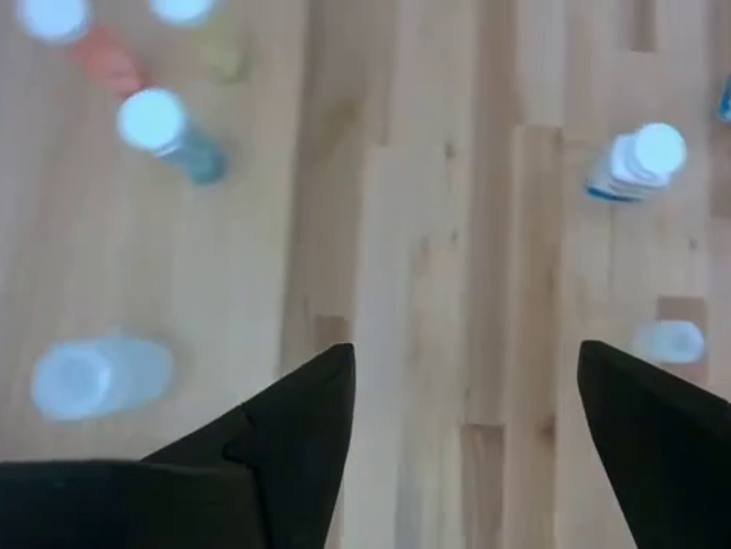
(1) which way sideways does the pale blue-capped bottle located at (159, 130) need to go in the picture to line up with the gripper? Answer in JSON.
Solution: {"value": "right"}
(2) So to get the pale blue-capped bottle located at (159, 130) to the white bottle located at (635, 168), are we moving it closer to the camera or farther from the camera? Answer in JSON.
Solution: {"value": "farther"}
(3) Hey, are your fingertips off to the right of the white bottle located at (635, 168)? Answer in JSON.
Solution: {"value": false}
